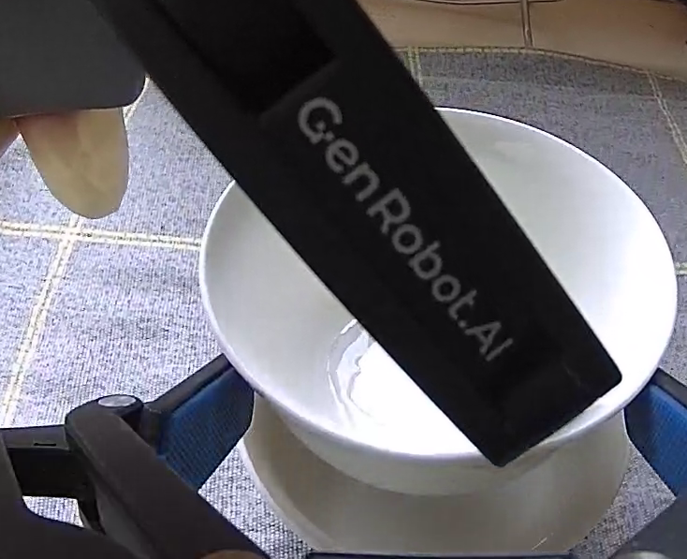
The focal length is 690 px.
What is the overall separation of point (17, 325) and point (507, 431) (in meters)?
0.228

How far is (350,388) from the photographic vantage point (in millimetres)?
170

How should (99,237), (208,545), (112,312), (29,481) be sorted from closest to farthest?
(208,545), (29,481), (112,312), (99,237)

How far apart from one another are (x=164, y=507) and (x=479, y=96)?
32.9cm

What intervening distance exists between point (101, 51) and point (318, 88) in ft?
0.184

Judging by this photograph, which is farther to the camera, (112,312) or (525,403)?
(112,312)

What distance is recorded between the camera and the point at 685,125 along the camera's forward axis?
35.4cm

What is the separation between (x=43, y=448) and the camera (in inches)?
3.79

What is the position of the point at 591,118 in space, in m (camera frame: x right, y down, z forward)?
(0.135, -0.087, 0.354)

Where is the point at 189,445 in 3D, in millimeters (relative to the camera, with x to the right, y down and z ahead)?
(-27, 29, 118)

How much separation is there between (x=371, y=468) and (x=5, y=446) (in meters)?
0.065

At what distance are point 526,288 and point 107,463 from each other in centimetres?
5.6

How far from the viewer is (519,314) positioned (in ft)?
0.246

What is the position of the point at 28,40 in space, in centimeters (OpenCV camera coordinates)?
(-5.1, -3.6, 9.7)

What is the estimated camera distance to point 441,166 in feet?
0.223

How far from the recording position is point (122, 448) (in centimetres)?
8.8

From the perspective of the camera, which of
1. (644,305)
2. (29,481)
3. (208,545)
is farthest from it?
(644,305)

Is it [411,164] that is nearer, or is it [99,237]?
[411,164]

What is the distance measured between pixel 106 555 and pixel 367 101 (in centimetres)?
5.0

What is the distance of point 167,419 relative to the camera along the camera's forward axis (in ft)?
0.371

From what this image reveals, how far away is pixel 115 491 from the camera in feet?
0.253

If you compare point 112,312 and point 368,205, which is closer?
point 368,205

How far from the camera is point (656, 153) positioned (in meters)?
0.336
